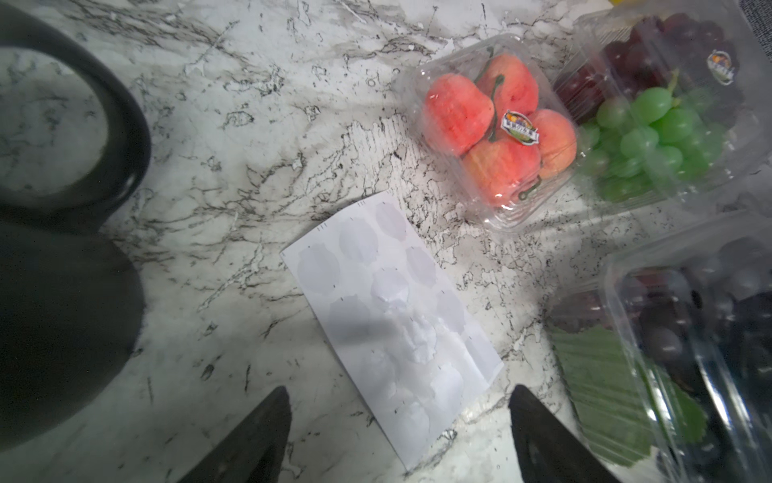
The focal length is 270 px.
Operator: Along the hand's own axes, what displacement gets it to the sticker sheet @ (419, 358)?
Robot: 1.3 centimetres to the right, then 2.5 centimetres down, then 3.9 centimetres forward
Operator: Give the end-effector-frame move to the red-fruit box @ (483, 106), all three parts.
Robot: 4.8 centimetres to the right, then 8.5 centimetres up, then 10.0 centimetres forward
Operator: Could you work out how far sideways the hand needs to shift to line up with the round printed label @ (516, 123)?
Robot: 6.7 centimetres to the right
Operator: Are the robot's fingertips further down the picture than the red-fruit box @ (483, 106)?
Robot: yes
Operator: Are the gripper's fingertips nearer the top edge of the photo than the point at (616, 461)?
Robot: yes
